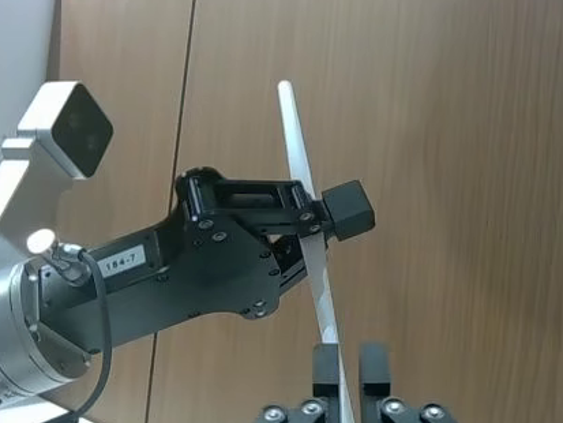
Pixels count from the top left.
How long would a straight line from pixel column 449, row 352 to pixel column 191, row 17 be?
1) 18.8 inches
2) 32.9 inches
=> 1) 18.8 inches
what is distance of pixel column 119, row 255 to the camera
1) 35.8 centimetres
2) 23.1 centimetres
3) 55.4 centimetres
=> 2) 23.1 centimetres
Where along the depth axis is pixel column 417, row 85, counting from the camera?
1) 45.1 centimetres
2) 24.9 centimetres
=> 1) 45.1 centimetres
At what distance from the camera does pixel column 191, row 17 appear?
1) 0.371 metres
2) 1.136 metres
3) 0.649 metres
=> 3) 0.649 metres
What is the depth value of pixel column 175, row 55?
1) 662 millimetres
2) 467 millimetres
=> 1) 662 millimetres
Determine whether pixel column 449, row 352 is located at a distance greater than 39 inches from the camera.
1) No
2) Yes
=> 1) No
